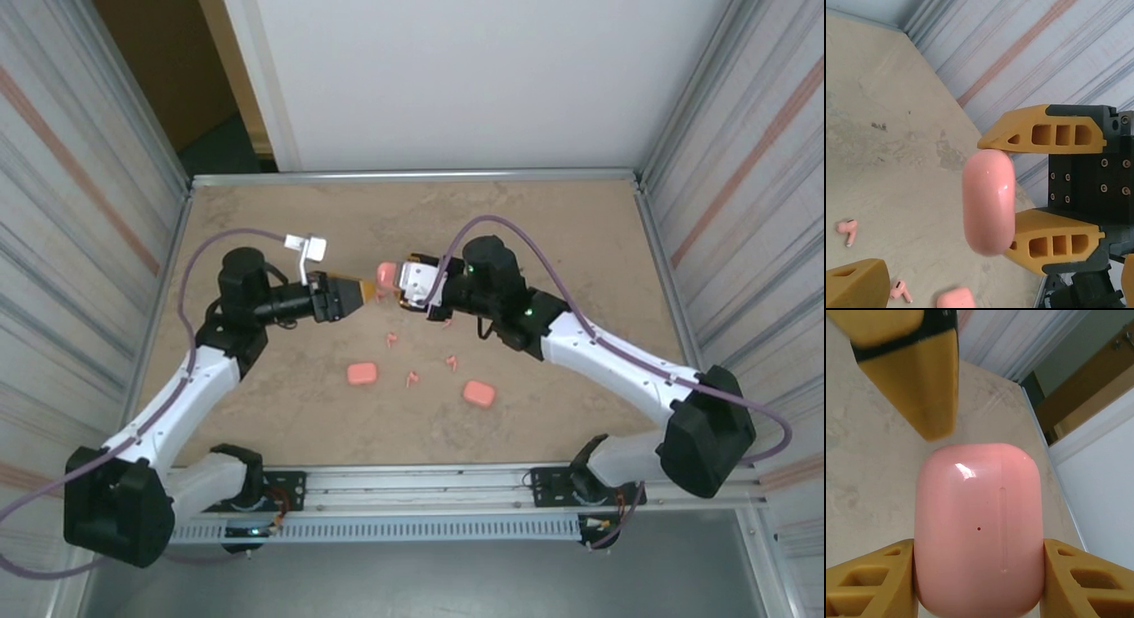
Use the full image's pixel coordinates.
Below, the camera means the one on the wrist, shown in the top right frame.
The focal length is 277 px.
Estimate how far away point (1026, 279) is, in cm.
55.3
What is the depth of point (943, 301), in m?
0.363
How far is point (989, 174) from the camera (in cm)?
10.2
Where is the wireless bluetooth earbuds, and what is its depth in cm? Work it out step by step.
Pixel: (848, 229)
Edge pixels: (846, 220), (846, 246)
Apparent span = 246 − 220 = 26 px
True span ≈ 3.1 cm
Distance = focal length × true span / apparent span = 277 × 3.1 / 26 = 33.0 cm
